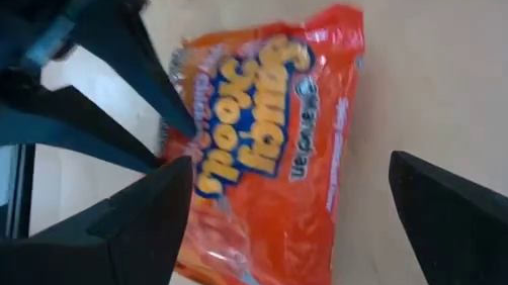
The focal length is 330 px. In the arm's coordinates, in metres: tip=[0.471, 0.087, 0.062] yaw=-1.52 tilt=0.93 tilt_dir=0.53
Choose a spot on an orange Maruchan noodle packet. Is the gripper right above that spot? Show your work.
Orange Maruchan noodle packet: at (264, 78)
Spot straight below the gripper: (331, 191)
Gap right in the image: about -0.022 m
Gap up in the image: about 0.054 m
Image right, in the arm's axes = (cos(yaw), sin(yaw)) = (cos(-1.52), sin(-1.52)) = (0.051, -0.999)
Image up, in the arm's axes = (-sin(yaw), cos(yaw)) = (0.999, 0.051)
Move = gap right * image right + gap up * image up = -0.022 * (0.051, -0.999) + 0.054 * (0.999, 0.051) = (0.053, 0.025) m
Target = tip + move = (0.471, 0.087) + (0.053, 0.025) = (0.524, 0.112) m
Distance to move = sqrt(0.053^2 + 0.025^2) = 0.059 m
Lined up (within 0.02 m)? 0.059 >= 0.02, so no
